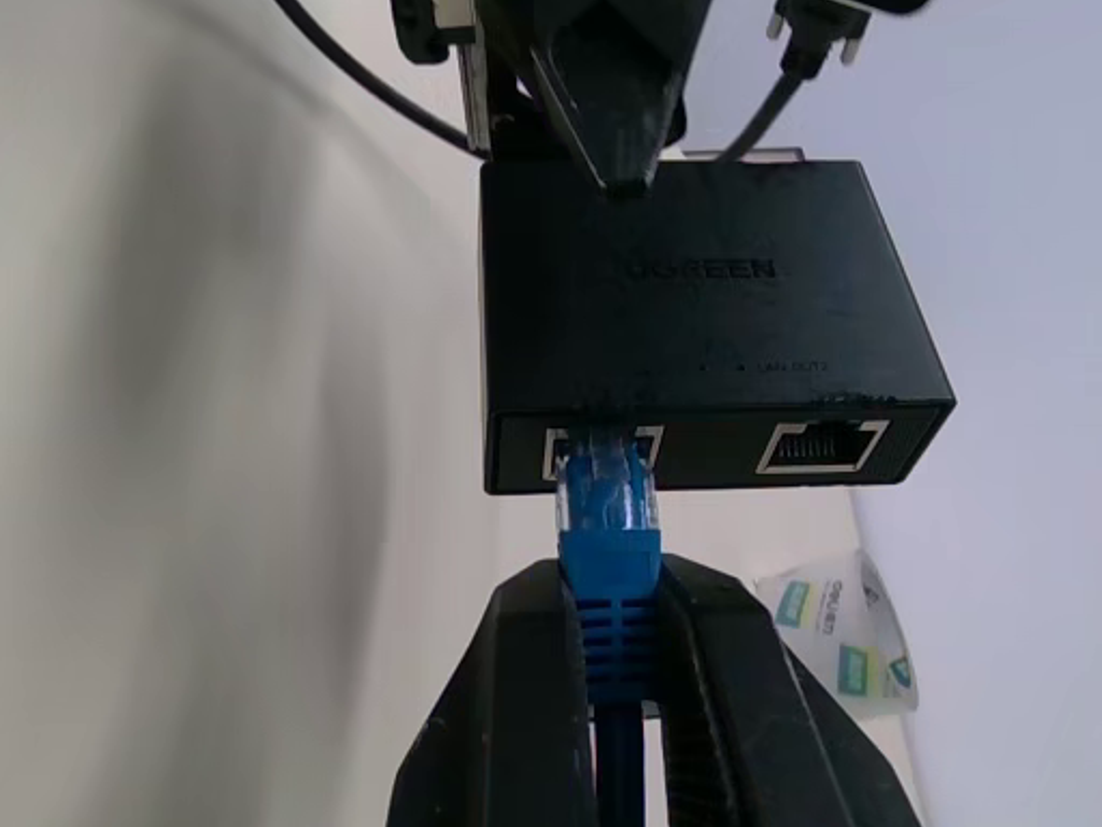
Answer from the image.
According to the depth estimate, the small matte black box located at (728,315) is 11 cm from the camera.
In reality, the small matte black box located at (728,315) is 6 cm wide.
